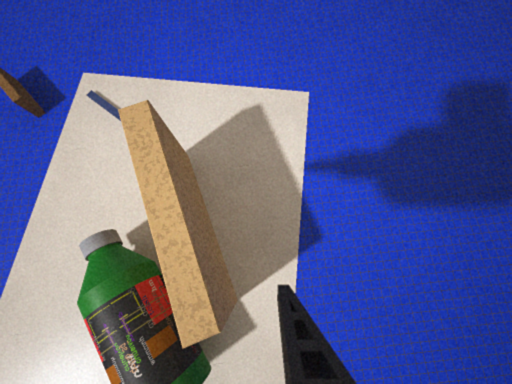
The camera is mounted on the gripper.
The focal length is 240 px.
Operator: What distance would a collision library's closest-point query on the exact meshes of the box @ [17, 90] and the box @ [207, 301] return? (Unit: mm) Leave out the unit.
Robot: 168
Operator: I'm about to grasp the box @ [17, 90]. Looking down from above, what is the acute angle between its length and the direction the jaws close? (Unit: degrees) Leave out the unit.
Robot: 45
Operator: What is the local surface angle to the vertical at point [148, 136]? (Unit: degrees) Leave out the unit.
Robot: 90
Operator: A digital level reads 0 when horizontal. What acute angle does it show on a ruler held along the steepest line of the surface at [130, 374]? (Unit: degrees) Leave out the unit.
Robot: 6
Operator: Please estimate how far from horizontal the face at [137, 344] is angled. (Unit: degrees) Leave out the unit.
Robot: 15
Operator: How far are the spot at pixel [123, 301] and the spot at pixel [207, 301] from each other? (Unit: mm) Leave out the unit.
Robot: 80
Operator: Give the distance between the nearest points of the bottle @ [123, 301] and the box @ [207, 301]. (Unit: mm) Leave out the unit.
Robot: 18
